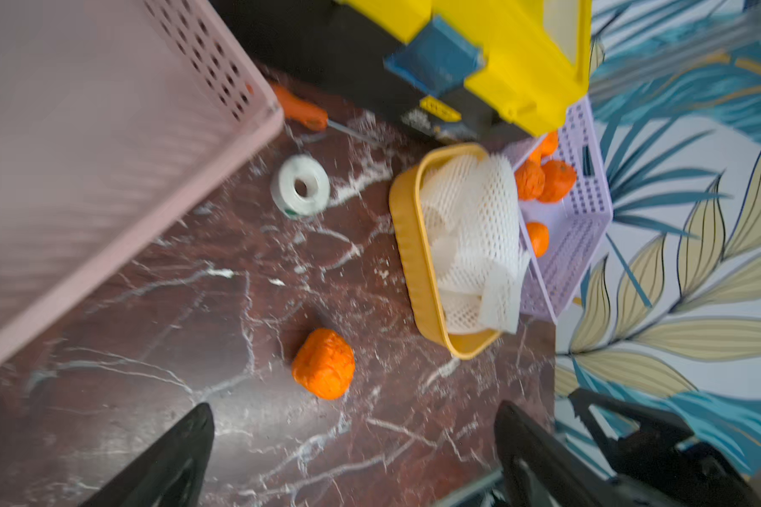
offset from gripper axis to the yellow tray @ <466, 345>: 147 millimeters right; 181 millimeters down
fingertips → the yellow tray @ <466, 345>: 318 millimeters
